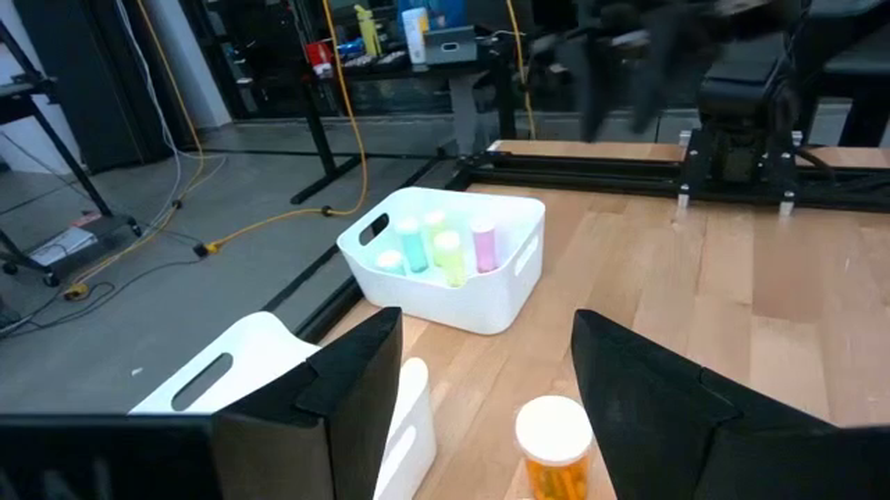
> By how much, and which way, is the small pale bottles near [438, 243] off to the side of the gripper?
Left by 0.023m
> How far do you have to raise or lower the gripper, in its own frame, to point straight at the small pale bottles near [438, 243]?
Down by 0.098m
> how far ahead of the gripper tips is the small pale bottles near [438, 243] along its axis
0.360m
